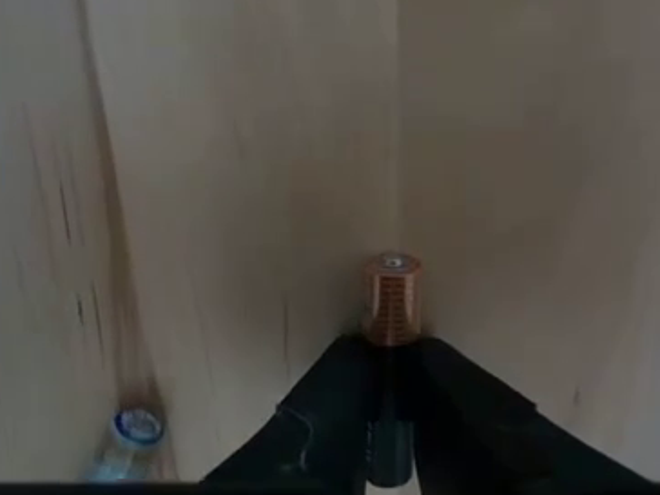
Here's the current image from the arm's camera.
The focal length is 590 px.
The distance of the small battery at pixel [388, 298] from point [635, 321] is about 4.6cm.
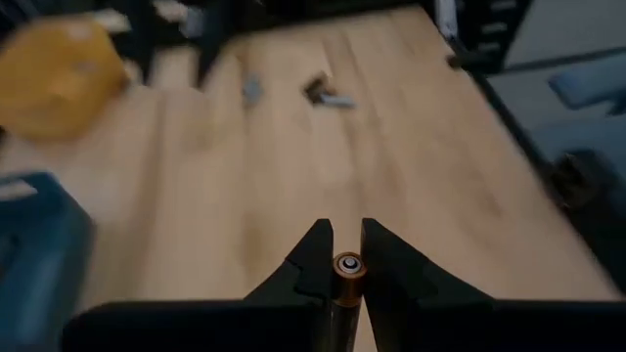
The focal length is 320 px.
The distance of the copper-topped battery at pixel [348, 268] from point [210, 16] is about 20.5cm.
